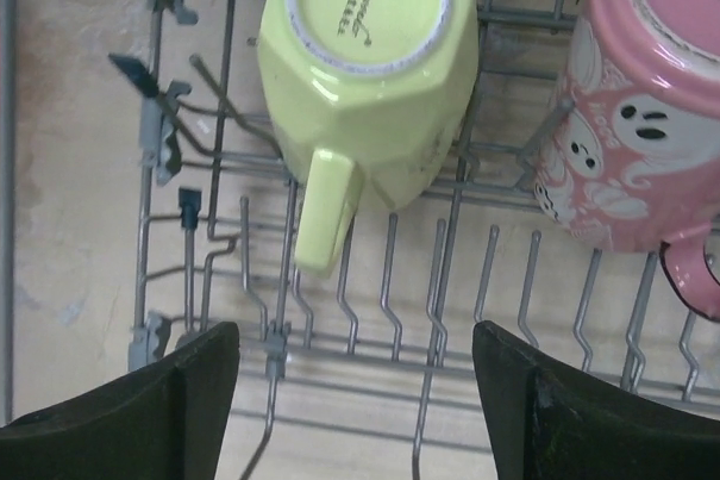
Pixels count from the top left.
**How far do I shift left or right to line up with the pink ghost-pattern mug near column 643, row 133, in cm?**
8.9 cm to the right

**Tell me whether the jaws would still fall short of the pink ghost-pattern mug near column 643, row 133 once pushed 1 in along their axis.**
yes

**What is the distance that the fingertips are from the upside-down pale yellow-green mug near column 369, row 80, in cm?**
7.5 cm

